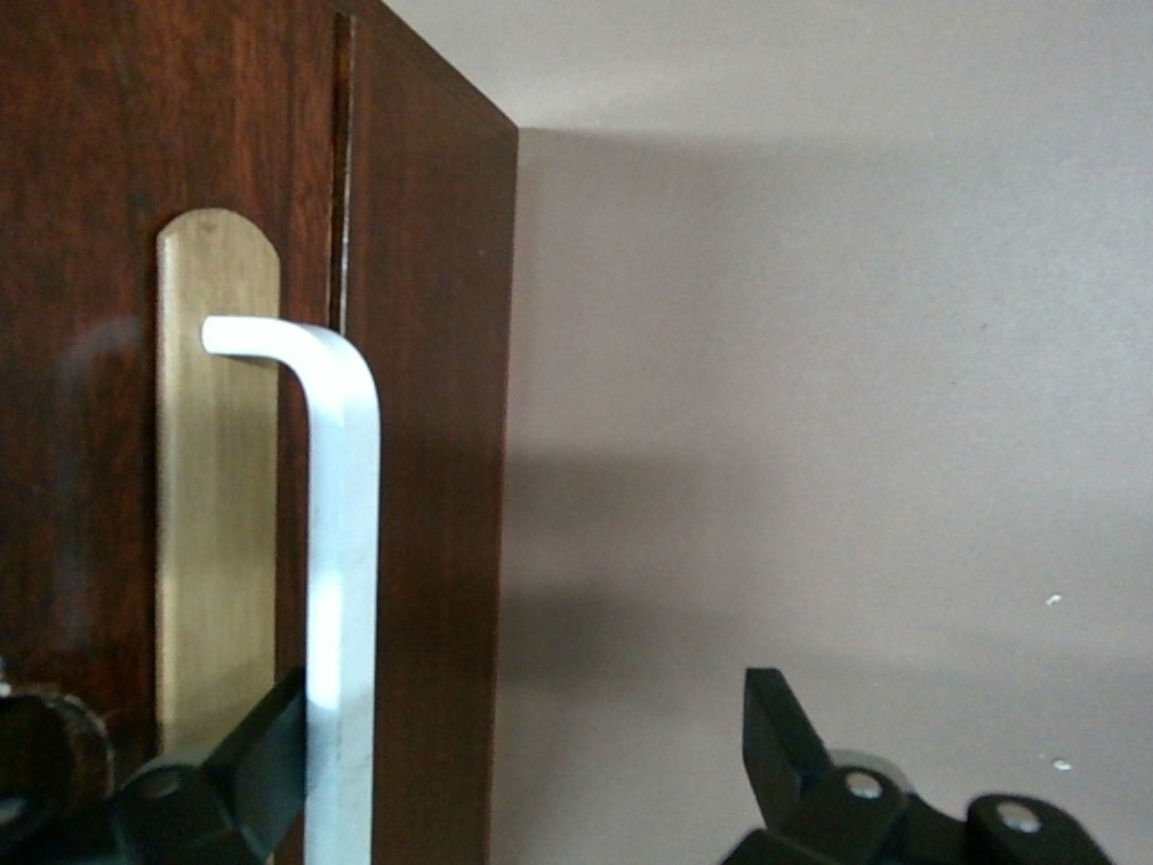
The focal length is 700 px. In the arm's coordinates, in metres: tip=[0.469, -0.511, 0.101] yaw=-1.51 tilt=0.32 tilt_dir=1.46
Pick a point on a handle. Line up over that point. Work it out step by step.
Handle: pixel (330, 368)
Going straight down, the gripper lands at: (645, 591)
Gap right in the image ≈ -0.019 m
Gap up in the image ≈ 0.077 m
Image right, in the arm's axes = (cos(yaw), sin(yaw)) = (cos(-1.51), sin(-1.51)) = (0.061, -0.998)
Image up, in the arm's axes = (-sin(yaw), cos(yaw)) = (0.998, 0.061)
Move = gap right × image right + gap up × image up = -0.019 × (0.061, -0.998) + 0.077 × (0.998, 0.061) = (0.076, 0.024) m
New position = tip + move = (0.469, -0.511) + (0.076, 0.024) = (0.545, -0.487) m
Distance to move = √(0.076² + 0.024²) = 0.080 m
Lined up before the move (within 0.02 m)? 0.080 ≥ 0.02, so no
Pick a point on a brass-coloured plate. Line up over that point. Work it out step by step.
Brass-coloured plate: pixel (218, 260)
Going straight down, the gripper lands at: (645, 591)
Gap right in the image ≈ -0.048 m
Gap up in the image ≈ 0.100 m
Image right, in the arm's axes = (cos(yaw), sin(yaw)) = (cos(-1.51), sin(-1.51)) = (0.061, -0.998)
Image up, in the arm's axes = (-sin(yaw), cos(yaw)) = (0.998, 0.061)
Move = gap right × image right + gap up × image up = -0.048 × (0.061, -0.998) + 0.100 × (0.998, 0.061) = (0.097, 0.054) m
New position = tip + move = (0.469, -0.511) + (0.097, 0.054) = (0.566, -0.457) m
Distance to move = √(0.097² + 0.054²) = 0.111 m
Lined up before the move (within 0.02 m)? 0.111 ≥ 0.02, so no
